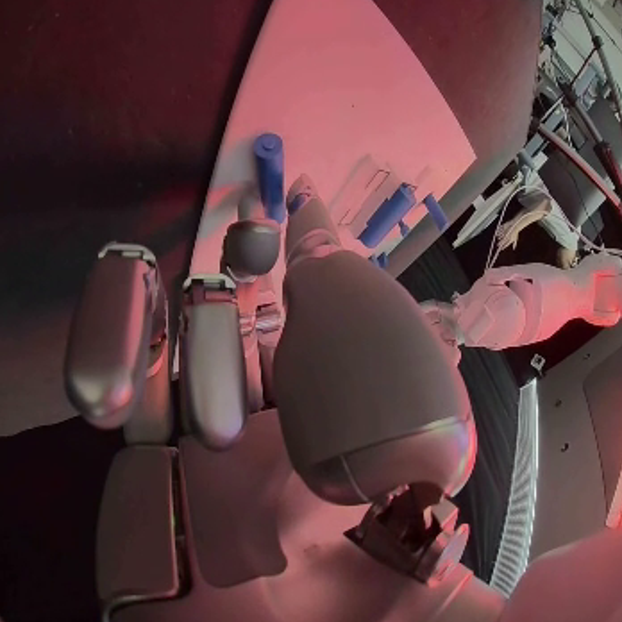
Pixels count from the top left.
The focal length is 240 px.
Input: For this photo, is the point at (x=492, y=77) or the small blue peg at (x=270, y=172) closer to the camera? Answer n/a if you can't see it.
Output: the small blue peg at (x=270, y=172)
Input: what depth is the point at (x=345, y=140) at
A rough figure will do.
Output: 13 cm
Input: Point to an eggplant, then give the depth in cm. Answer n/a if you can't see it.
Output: n/a
